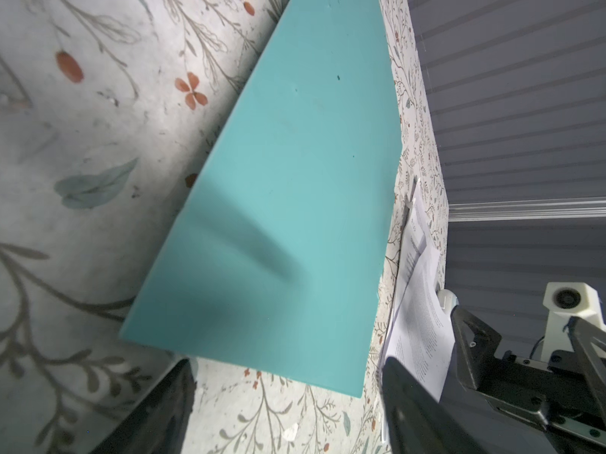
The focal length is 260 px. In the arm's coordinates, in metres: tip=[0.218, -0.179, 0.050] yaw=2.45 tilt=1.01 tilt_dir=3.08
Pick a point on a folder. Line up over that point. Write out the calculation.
Folder: at (288, 197)
Where the gripper would land: (234, 355)
Gap right in the picture ≈ 0.031 m
Gap up in the picture ≈ 0.068 m
Picture right, in the arm's axes = (cos(yaw), sin(yaw)) = (cos(2.45), sin(2.45)) = (-0.770, 0.638)
Picture up, in the arm's axes = (-sin(yaw), cos(yaw)) = (-0.638, -0.770)
Move = gap right × picture right + gap up × picture up = 0.031 × (-0.770, 0.638) + 0.068 × (-0.638, -0.770) = (-0.067, -0.033) m
New position = tip + move = (0.218, -0.179) + (-0.067, -0.033) = (0.151, -0.212) m
Distance to move = √((-0.067)² + (-0.033)²) = 0.075 m
Lined up to begin with (within 0.02 m)? 0.075 ≥ 0.02, so no
